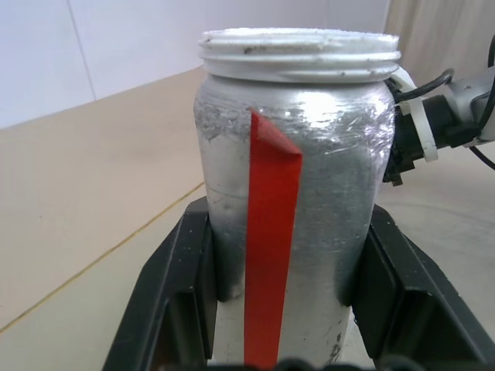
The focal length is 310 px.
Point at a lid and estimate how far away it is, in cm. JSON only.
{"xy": [261, 54], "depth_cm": 5.5}
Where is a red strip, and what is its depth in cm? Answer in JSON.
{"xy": [261, 305], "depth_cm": 7.0}
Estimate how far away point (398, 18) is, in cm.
106.5
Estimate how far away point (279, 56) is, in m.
0.055
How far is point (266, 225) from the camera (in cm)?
6.1
